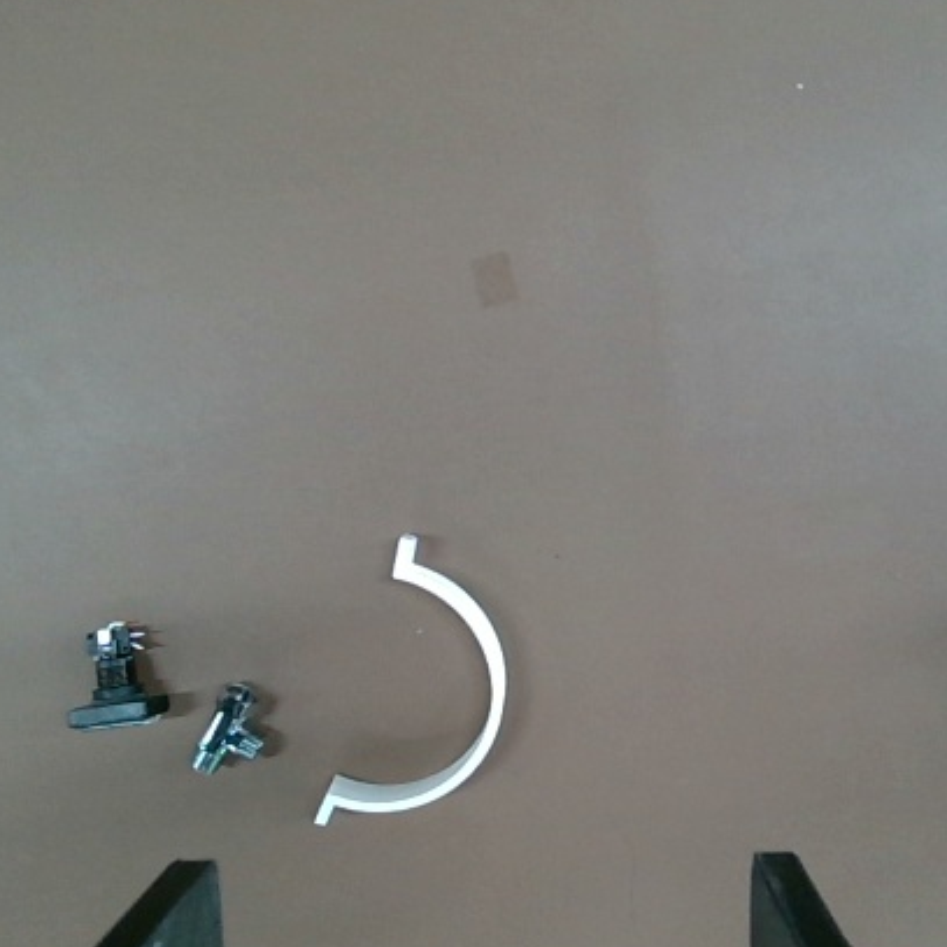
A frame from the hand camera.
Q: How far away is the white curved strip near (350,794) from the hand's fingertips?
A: Approximately 44.9 centimeters.
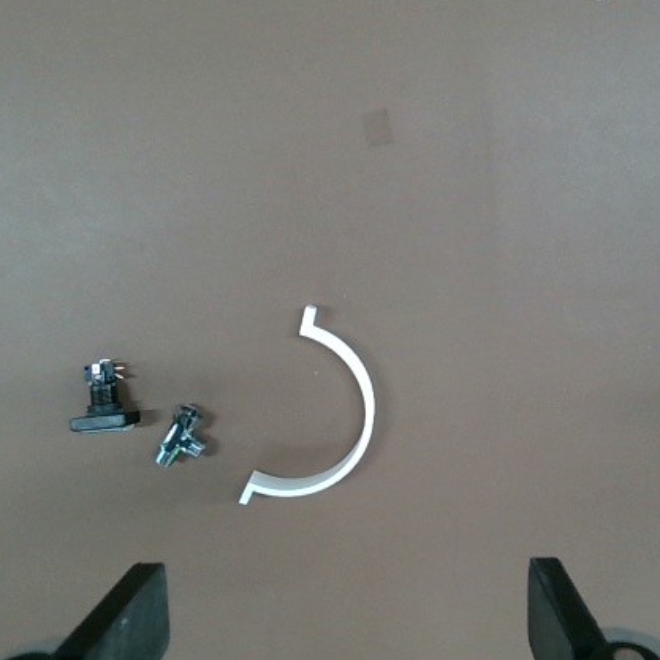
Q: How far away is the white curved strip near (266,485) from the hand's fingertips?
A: Approximately 43.0 centimeters.
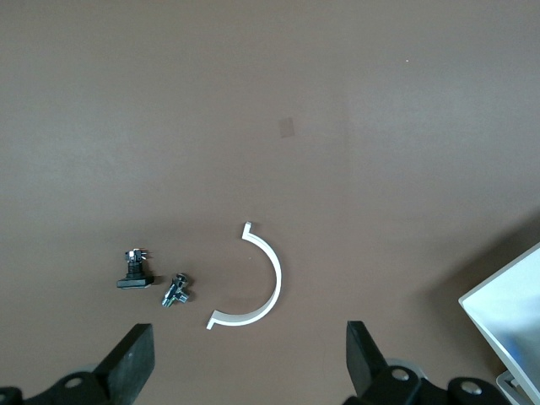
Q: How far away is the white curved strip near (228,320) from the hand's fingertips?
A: Approximately 42.4 centimeters.
